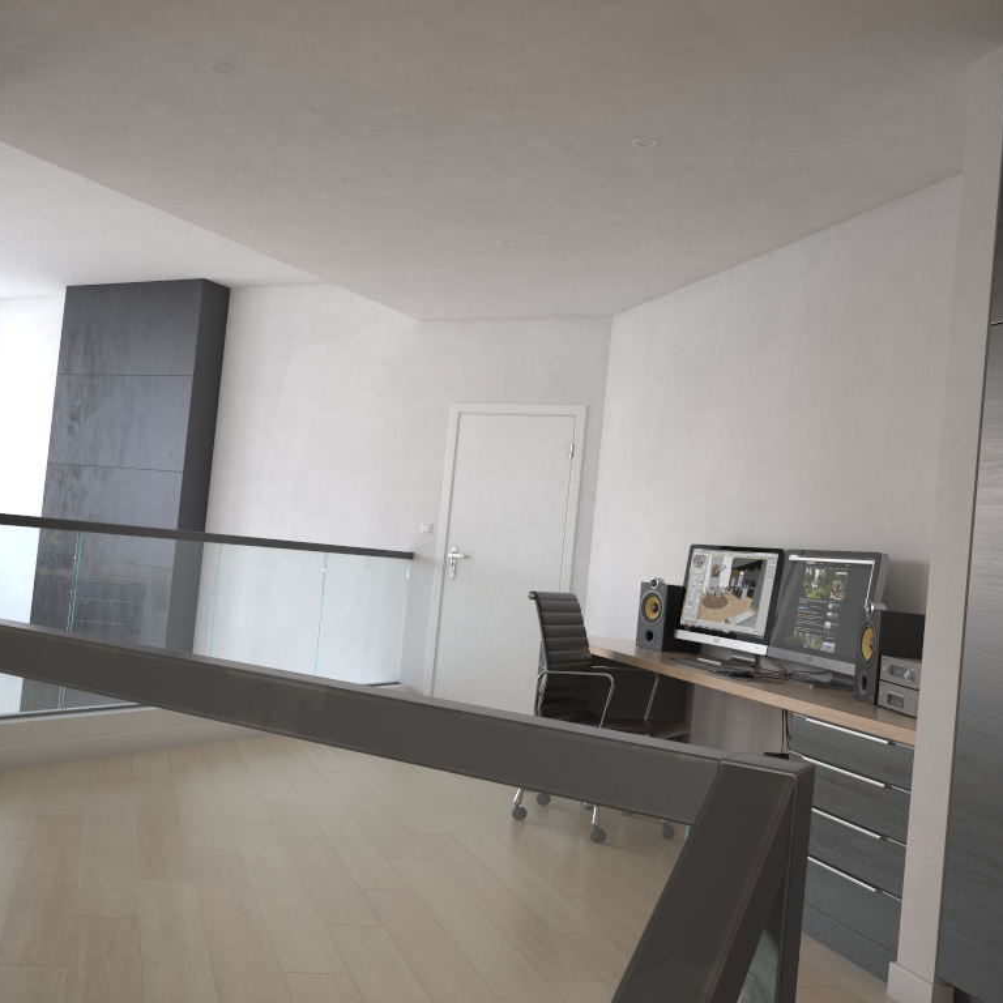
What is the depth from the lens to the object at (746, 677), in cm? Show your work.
Opposite edges: (716, 673), (786, 679)
True size parallel to the image plane ≈ 28.0 cm
Size in pixels = sqrt((786 - 716)^2 + (679 - 673)^2) = 70 px
Focal length ≈ 1160 px
Depth = focal length * true size / size in pixels = 1160 * 28.0 / 70 = 464.0 cm
